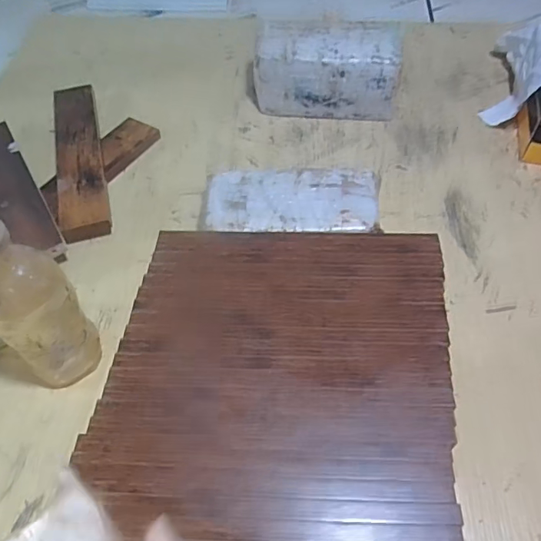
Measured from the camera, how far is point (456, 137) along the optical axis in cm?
73.3

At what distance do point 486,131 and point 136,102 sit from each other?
1.831ft

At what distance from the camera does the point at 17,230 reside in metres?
0.58

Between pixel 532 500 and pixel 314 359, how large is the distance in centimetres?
22.8

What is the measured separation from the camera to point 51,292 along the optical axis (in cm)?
42.0

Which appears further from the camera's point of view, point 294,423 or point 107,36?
point 107,36

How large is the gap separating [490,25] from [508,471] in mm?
841

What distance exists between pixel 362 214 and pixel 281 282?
13.8cm

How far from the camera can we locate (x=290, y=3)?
99.8 cm

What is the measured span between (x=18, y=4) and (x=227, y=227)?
0.83 metres

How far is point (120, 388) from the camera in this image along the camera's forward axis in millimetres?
439

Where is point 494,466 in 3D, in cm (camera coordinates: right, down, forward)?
(20.7, 18.1, 44.9)

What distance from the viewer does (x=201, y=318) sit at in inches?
18.64

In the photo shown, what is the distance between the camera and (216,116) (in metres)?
0.77

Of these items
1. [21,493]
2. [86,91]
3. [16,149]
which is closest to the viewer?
[21,493]

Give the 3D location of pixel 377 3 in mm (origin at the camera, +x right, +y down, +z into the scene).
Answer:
(222, -554, 1006)

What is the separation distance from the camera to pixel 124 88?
0.83m

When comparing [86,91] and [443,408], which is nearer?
[443,408]

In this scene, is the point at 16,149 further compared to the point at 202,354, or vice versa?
the point at 16,149

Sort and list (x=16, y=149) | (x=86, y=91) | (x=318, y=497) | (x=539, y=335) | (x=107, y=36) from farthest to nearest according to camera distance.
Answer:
(x=107, y=36) > (x=86, y=91) > (x=16, y=149) > (x=539, y=335) > (x=318, y=497)

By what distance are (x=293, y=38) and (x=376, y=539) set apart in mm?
643

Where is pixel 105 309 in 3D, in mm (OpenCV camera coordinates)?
(-191, 45, 562)

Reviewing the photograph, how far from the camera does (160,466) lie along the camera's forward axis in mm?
396
